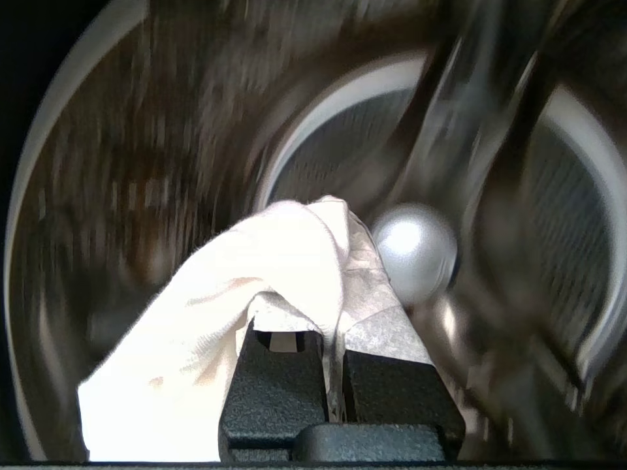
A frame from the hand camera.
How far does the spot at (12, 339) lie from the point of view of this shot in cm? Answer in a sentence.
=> The depth of the spot at (12, 339) is 27 centimetres.
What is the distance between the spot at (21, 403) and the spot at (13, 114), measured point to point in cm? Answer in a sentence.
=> The real-world distance between the spot at (21, 403) and the spot at (13, 114) is approximately 19 centimetres.
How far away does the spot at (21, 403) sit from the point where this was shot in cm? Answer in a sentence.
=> From where the picture was taken, the spot at (21, 403) is about 26 centimetres away.
